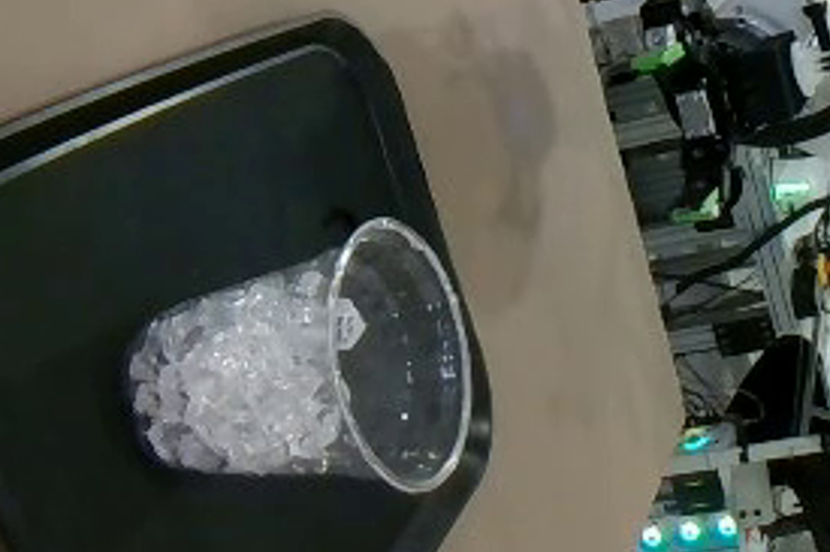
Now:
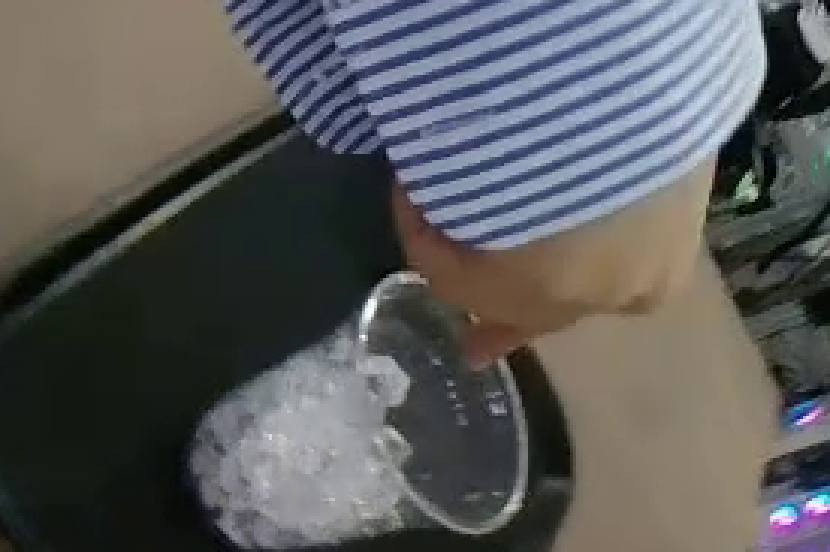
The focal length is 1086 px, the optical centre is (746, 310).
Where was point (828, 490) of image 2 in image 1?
[702, 518]
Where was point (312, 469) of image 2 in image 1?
[253, 395]
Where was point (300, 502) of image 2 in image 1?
[235, 426]
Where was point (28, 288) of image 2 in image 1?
[6, 157]
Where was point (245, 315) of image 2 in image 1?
[207, 231]
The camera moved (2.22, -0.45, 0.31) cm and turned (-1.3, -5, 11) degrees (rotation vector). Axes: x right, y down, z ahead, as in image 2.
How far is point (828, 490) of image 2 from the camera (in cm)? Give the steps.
In image 1: (702, 518)
Lens distortion: small
Corrected for the turn = (702, 518) rotated by (1.3, 5, -11) degrees = (834, 489)
Disparity in x = 834 - 828 = 6 px, too small to triangulate
Estimated depth ≈ 311.1 cm
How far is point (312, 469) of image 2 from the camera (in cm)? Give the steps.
In image 1: (253, 395)
Lens distortion: too large to triangulate
Estimated depth ≈ 34.5 cm
